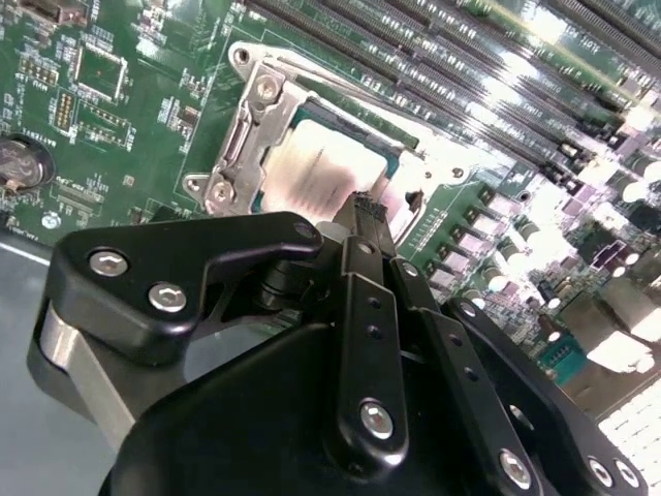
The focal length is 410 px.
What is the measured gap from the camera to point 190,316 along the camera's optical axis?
0.073 m

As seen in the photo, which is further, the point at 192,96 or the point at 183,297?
the point at 192,96

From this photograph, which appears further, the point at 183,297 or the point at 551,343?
the point at 551,343

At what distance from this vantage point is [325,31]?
0.457 ft

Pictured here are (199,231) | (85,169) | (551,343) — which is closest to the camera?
(199,231)

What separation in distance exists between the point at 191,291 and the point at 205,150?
10.2cm

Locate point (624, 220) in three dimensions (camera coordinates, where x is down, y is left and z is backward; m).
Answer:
(-0.010, -0.128, -0.176)

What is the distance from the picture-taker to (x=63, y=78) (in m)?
0.151

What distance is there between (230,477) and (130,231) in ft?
0.169

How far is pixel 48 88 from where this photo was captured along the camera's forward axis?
0.503 feet

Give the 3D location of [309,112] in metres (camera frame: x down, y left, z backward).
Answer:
(-0.049, 0.007, -0.151)

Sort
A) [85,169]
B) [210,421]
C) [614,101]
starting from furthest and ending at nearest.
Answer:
[85,169]
[614,101]
[210,421]

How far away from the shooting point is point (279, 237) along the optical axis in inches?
4.25

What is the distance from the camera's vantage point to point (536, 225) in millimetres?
176

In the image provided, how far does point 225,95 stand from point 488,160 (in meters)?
0.105

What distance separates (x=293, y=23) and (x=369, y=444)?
132 mm

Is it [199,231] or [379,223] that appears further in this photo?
[379,223]

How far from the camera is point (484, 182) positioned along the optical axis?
16.9 cm

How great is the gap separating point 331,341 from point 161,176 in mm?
120

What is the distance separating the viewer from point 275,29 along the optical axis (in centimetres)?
14.1

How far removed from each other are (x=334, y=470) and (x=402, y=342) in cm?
4.9

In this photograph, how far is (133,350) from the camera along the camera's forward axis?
2.78 inches

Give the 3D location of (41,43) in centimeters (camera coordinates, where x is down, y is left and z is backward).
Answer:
(-7.2, 10.3, -14.5)
